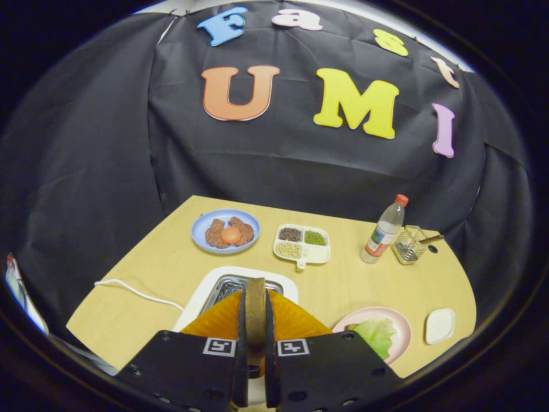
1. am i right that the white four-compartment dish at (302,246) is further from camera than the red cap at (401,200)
yes
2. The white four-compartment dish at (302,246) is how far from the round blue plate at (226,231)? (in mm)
219 mm
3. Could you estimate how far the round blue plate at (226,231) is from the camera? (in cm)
50.7 cm
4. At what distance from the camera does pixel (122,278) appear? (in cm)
28.9 cm
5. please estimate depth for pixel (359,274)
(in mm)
425 mm
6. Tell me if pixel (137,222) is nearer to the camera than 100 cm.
yes
